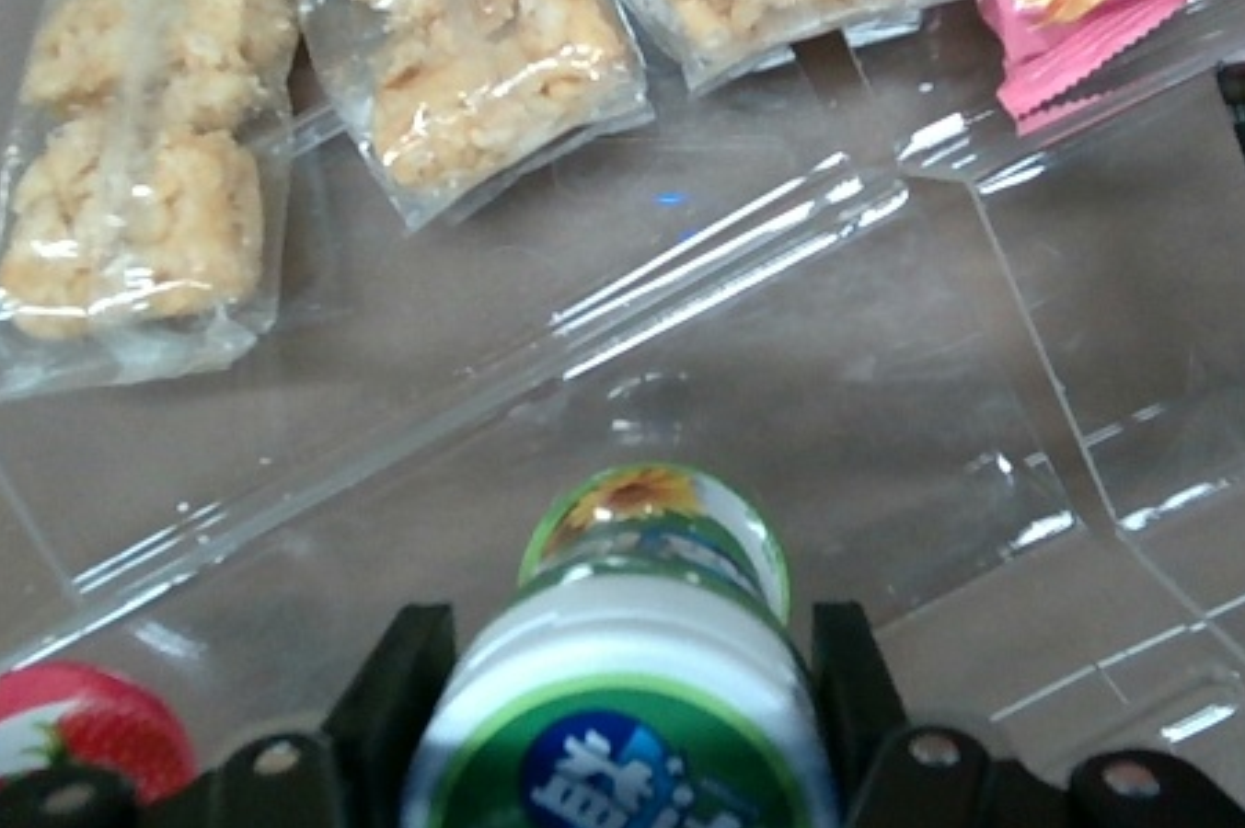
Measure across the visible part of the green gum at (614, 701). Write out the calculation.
Real size ≈ 4.3 cm
Edge pixels: (440, 701), (812, 701)
Size in the image = 812 − 440 = 372 px
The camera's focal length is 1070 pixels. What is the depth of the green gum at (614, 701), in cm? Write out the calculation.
Distance from the camera = focal length × real size ÷ size in the image = 1070 × 4.3 ÷ 372 = 12.4 cm
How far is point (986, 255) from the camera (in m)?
0.290
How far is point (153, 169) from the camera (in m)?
0.239
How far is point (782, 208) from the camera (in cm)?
28.9
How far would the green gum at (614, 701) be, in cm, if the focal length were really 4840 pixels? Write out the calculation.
Distance from the camera = focal length × real size ÷ size in the image = 4840 × 4.3 ÷ 372 = 55.9 cm
